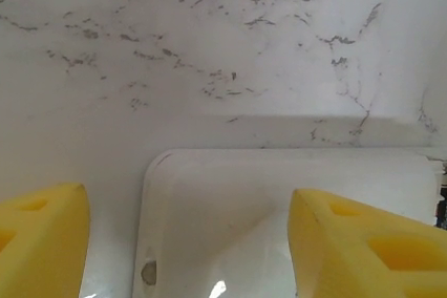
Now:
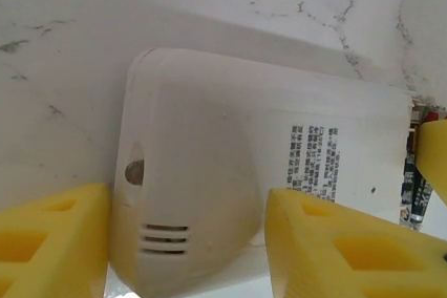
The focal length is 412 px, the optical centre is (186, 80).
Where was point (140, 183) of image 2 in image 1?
moved
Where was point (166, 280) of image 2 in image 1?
out of view
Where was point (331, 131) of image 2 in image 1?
hidden
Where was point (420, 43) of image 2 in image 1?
[445, 127]
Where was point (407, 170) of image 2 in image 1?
hidden
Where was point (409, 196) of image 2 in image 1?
hidden
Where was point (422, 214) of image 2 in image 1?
out of view
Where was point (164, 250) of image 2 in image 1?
out of view
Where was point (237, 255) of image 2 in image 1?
out of view
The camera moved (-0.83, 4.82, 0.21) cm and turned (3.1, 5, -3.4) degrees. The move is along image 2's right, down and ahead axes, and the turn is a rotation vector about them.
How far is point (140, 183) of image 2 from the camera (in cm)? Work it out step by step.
In image 1: it moved, so can't triangulate
Depth ≈ 8.4 cm
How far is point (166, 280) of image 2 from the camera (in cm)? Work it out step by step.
In image 1: out of view, so can't triangulate
Depth ≈ 8.4 cm
